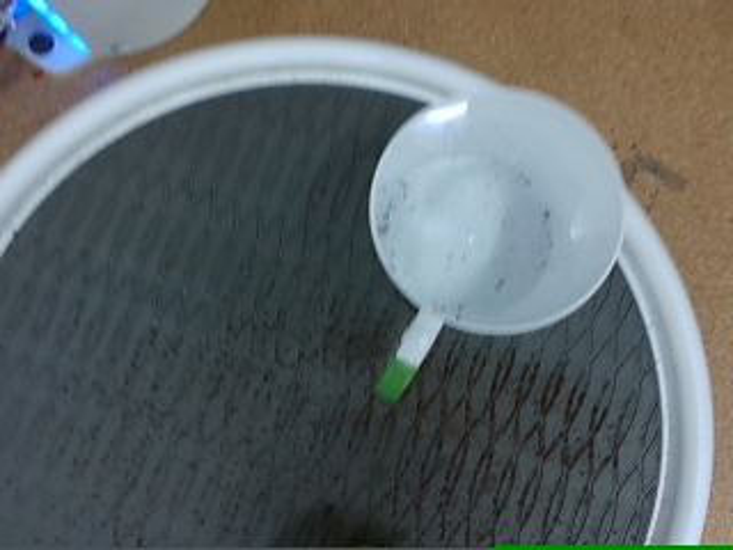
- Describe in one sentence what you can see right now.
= A white cup with a green-tipped handle and dark specks inside sits on a dark, patterned round surface with a white rim, which is scattered with brown granules and rests on a brown, cork-like surface.
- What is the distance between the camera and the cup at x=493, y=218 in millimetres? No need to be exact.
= 269
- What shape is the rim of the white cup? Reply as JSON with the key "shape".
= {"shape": "round"}
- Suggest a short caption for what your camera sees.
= White cup on a speckled dark round surface
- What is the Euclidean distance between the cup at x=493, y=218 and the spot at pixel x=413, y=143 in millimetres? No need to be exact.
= 54
